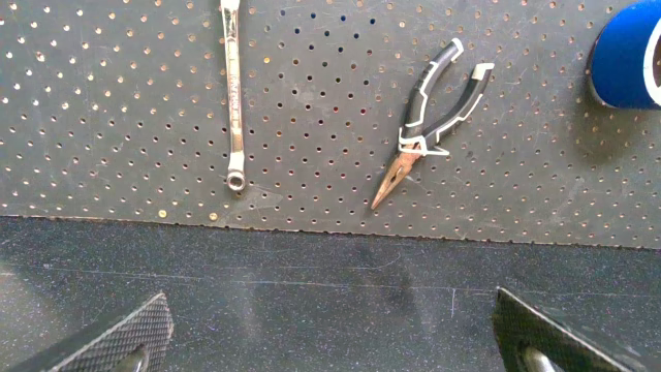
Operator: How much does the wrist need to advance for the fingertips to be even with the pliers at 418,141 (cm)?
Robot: 23.2 cm.
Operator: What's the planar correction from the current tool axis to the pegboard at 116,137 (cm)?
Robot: Left: 21.3 cm and down: 2.6 cm.
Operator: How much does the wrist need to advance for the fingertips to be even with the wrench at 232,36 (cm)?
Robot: 23.5 cm.
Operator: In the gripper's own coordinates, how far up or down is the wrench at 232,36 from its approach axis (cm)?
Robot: Up: 6.2 cm.
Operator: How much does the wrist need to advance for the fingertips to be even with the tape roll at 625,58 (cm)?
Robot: 24.7 cm.
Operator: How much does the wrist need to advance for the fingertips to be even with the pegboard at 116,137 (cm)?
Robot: 22.1 cm.
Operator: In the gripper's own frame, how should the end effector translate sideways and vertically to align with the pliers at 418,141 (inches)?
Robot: Right: 2.9 in and down: 1.1 in.
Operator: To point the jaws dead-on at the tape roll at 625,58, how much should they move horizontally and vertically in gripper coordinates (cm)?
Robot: Right: 24.1 cm and up: 4.6 cm.
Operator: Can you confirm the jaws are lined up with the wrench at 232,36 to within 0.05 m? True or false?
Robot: False.
